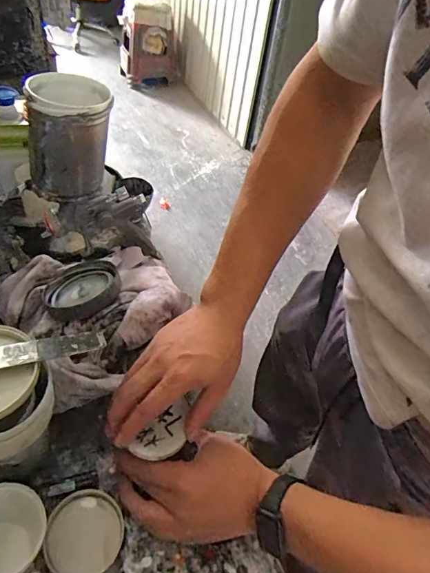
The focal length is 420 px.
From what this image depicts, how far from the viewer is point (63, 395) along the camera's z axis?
46.3 cm

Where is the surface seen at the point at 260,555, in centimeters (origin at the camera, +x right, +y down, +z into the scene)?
(4.3, 25.7, 44.8)

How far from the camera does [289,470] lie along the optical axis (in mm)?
1146

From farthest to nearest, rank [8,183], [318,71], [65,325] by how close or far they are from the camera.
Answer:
[8,183] → [65,325] → [318,71]

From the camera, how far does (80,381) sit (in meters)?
0.463

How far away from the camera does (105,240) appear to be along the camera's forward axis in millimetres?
698

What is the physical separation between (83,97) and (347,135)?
0.976 ft

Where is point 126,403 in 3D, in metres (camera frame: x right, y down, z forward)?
(-0.087, 0.111, 0.420)

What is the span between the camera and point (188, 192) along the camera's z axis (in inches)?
78.06

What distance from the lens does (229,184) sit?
213.1 centimetres

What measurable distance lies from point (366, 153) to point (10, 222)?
0.546 meters

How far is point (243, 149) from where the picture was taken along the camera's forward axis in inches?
91.31

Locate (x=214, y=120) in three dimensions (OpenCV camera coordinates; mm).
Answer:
(-3, -1088, 2584)

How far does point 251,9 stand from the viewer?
2312 mm

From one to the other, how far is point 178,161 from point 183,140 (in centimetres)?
25.6

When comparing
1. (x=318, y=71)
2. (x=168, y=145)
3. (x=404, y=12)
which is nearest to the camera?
(x=404, y=12)

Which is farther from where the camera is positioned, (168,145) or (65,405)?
(168,145)

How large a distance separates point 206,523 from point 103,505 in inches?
4.24

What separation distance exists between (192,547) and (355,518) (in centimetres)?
16.4

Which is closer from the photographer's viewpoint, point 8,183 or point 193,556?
point 193,556

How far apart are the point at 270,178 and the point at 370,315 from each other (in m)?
0.153

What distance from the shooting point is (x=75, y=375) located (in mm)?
463
